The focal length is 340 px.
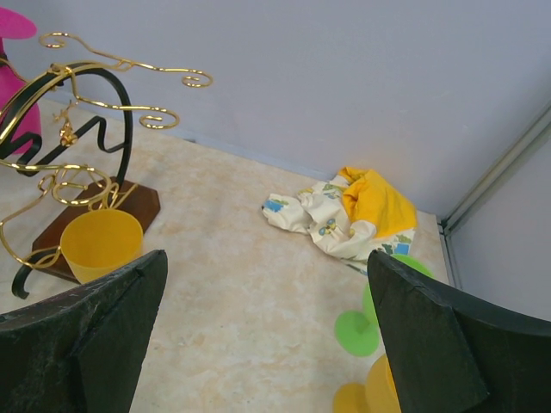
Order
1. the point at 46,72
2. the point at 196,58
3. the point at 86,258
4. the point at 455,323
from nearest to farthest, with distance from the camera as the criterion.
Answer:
the point at 455,323 < the point at 46,72 < the point at 86,258 < the point at 196,58

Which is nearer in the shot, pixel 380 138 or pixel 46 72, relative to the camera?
pixel 46 72

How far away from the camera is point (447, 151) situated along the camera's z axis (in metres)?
0.703

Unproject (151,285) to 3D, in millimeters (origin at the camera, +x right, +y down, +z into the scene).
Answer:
(-47, 29, 128)

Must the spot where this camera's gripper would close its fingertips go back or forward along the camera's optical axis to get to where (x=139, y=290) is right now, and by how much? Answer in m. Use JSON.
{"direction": "back", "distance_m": 0.032}

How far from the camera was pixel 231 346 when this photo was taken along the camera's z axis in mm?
487

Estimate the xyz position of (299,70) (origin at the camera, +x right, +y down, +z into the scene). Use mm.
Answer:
(46, -267, 649)

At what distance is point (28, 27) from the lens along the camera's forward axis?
0.400m

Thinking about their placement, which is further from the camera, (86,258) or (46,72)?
(86,258)

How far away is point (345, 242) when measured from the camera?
1.936 feet

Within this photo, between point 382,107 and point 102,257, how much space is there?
0.559 metres

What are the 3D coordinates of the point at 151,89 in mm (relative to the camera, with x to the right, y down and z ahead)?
(-275, -264, 741)

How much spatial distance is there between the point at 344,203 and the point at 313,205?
0.058 meters

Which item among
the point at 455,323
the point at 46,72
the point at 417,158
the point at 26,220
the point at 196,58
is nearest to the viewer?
the point at 455,323

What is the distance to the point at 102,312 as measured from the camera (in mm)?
91

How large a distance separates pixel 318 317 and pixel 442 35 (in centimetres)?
51.3

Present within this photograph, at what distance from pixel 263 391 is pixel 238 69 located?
0.571m

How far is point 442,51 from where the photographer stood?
57.6 centimetres

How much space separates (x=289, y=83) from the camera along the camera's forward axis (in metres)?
0.669

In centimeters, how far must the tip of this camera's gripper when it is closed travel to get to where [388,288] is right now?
5.3

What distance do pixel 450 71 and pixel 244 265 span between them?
50.1 cm

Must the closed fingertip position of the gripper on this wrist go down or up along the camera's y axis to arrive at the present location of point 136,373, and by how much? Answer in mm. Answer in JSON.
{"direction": "down", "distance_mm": 37}

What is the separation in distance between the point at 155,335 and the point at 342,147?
522 mm

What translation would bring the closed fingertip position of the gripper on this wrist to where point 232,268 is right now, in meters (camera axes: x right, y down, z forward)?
(-0.070, 0.081, 0.425)

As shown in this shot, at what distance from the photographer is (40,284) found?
1.588 ft

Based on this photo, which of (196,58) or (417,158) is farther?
(417,158)

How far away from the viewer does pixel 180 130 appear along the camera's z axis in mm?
790
